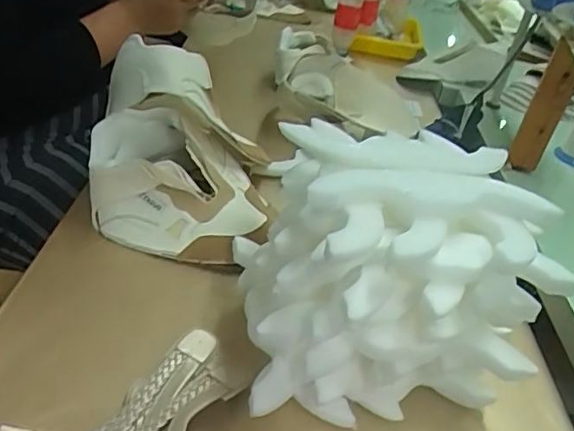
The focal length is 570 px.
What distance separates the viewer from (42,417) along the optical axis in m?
0.440

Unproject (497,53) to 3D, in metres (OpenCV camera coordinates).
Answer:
(0.421, -0.322, 1.135)

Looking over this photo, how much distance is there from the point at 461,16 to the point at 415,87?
59.0 centimetres

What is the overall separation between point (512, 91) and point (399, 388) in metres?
0.764

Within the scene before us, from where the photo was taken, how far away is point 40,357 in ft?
1.611

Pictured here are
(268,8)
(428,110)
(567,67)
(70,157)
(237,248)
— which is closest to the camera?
(237,248)

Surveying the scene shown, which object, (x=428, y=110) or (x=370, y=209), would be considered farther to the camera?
(x=428, y=110)

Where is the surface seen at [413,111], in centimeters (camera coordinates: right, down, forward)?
(22.4, -18.3, 101.2)

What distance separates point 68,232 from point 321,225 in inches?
12.92

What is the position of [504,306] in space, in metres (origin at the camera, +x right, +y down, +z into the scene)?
(0.171, 0.071, 0.445)

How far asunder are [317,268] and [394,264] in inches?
2.17

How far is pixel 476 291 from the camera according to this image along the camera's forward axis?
439mm

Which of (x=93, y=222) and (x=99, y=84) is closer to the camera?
(x=93, y=222)

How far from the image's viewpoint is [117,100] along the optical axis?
0.659 m

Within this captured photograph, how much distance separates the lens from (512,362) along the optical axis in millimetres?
445

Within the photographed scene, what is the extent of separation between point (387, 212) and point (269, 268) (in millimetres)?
117

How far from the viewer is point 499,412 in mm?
510

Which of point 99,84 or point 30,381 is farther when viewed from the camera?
point 99,84

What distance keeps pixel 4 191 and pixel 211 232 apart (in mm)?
388

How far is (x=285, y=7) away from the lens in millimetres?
1344

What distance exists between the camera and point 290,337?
0.437 metres

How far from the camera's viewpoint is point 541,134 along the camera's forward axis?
0.801 m

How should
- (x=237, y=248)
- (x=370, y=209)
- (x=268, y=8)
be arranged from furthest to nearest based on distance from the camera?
(x=268, y=8)
(x=237, y=248)
(x=370, y=209)
